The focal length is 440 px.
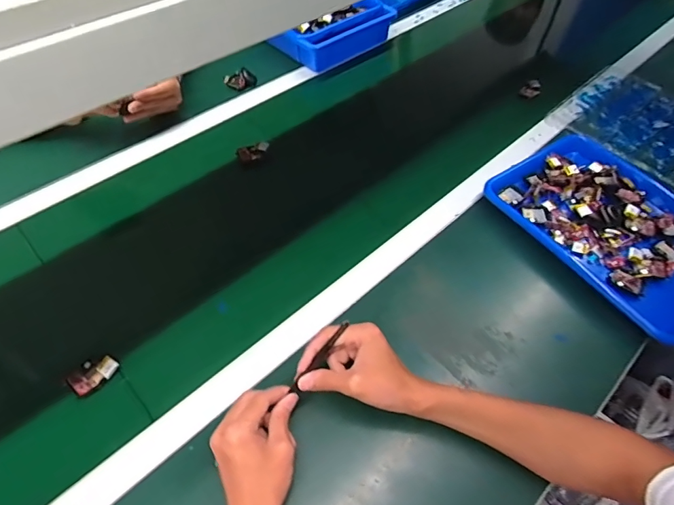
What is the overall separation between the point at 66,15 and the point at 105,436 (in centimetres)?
44.5

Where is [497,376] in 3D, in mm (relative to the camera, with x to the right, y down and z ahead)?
(193, 149, 527)

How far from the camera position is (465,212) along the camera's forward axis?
66.0cm

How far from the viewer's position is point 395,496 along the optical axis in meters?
0.449

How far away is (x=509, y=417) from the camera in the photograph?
442 mm

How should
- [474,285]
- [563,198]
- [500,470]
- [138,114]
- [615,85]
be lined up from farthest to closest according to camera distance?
[615,85] > [138,114] > [563,198] > [474,285] > [500,470]

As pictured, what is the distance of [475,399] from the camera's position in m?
0.451

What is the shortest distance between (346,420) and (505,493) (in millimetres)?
175

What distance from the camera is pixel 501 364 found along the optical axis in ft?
1.759

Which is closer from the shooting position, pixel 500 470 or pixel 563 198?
pixel 500 470

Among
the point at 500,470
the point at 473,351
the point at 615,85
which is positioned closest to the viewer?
the point at 500,470

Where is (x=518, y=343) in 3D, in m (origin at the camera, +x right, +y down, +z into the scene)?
(0.229, 0.114, 0.552)

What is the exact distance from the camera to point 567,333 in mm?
555

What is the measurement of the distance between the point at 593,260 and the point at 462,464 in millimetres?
357

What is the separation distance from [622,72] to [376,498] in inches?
37.95

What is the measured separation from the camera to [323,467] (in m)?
0.465

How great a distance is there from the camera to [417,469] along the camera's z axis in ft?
1.513

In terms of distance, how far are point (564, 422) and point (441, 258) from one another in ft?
0.848

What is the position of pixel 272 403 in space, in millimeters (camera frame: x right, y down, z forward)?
(-66, 155, 453)

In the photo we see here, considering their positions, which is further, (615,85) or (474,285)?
(615,85)

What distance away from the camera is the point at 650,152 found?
0.767 m

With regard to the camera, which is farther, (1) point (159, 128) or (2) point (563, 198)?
(1) point (159, 128)

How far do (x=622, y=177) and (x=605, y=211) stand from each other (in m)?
0.088
